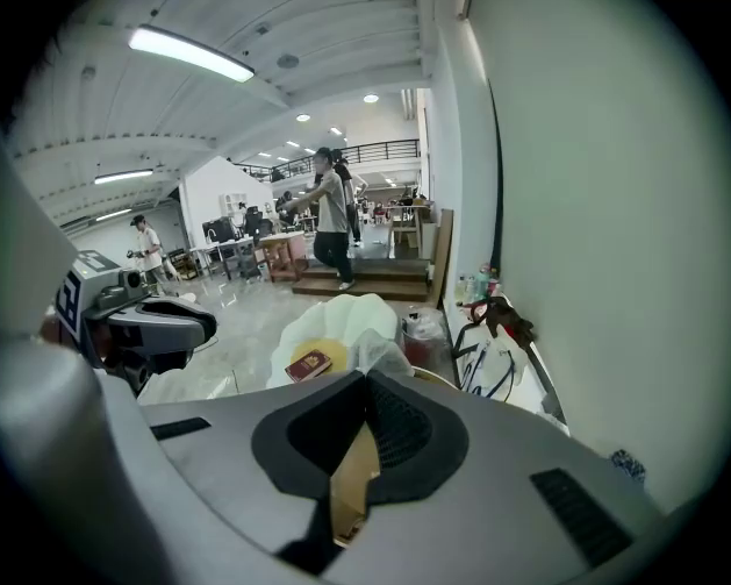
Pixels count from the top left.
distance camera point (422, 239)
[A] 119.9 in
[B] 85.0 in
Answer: B
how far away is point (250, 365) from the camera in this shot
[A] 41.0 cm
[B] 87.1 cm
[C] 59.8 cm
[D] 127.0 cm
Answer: D
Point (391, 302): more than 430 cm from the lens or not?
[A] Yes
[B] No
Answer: B
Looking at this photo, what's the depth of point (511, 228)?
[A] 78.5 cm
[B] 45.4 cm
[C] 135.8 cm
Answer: A
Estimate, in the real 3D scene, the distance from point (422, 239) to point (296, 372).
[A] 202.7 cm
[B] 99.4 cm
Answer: A
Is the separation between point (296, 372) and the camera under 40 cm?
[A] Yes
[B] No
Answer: B
